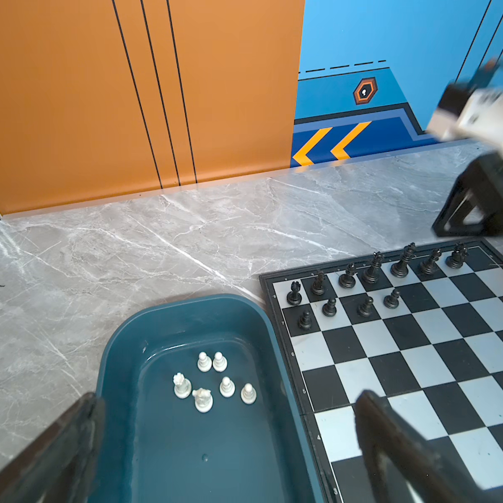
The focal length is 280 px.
**Question:** Say the move that gets the fingers lined up with the dark teal tray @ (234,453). [mm] A rough figure will do. Reply in plain English.
**Answer:** Jog 8 mm right and 187 mm down.

**Question:** fingertips to the dark teal tray, forward component along the approach axis only in mm? A rough figure will do. Reply in plain English.
**Answer:** Something like 91 mm.

